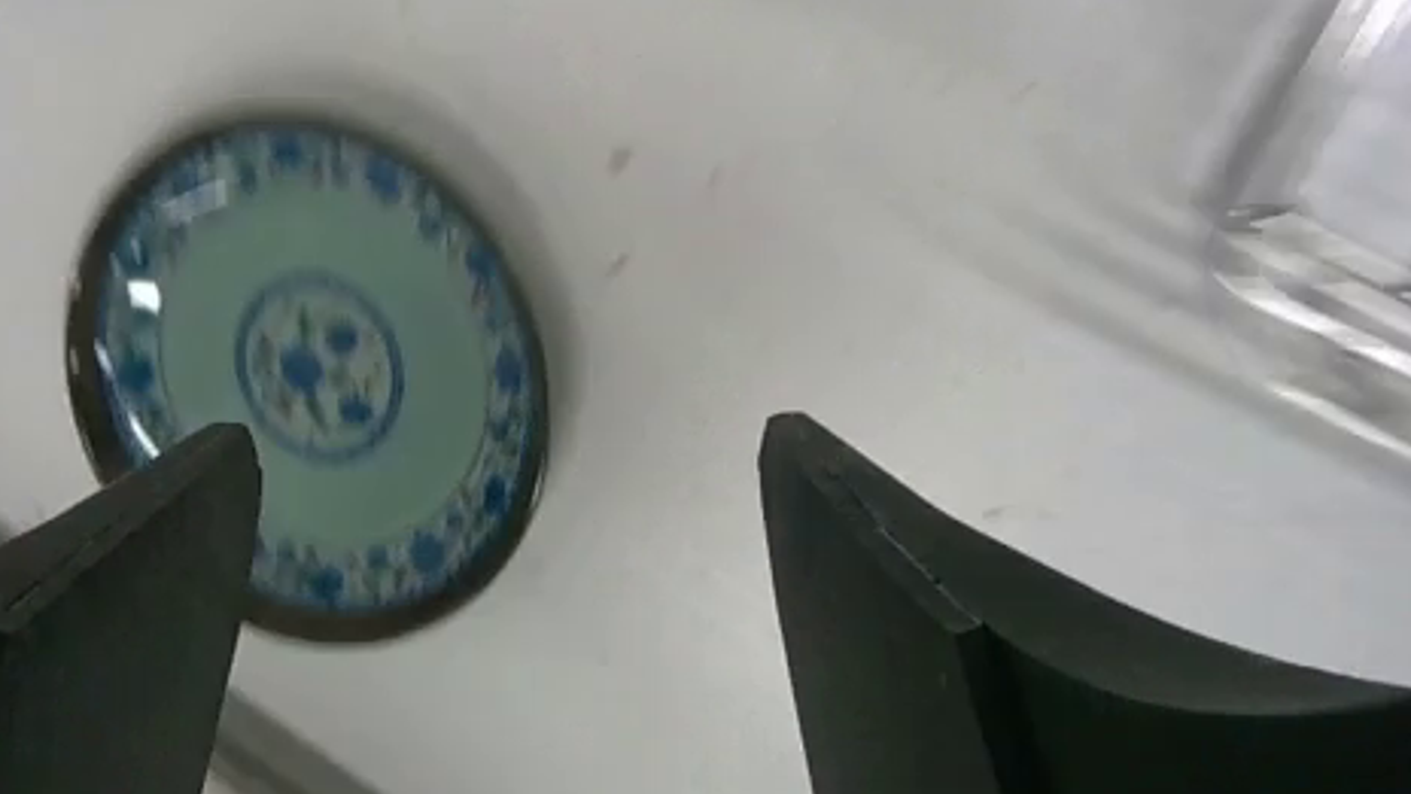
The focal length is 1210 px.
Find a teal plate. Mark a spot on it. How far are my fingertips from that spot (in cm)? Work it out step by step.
Where the fingertips would meet: at (507, 441), depth ≈ 14.9 cm
Teal plate: at (290, 284), depth ≈ 33.8 cm
Ahead = object depth - fingertip depth = 33.8 - 14.9 = 18.9 cm
Right of the fingertips ≈ -6.8 cm
Down from the fingertips ≈ -2.0 cm
Distance = sqrt(ahead^2 + right^2 + down^2) = sqrt(18.9^2 + (-6.8)^2 + (-2.0)^2) = 20.2 cm
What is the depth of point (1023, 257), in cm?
27.5
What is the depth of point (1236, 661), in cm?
7.2
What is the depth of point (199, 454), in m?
0.129
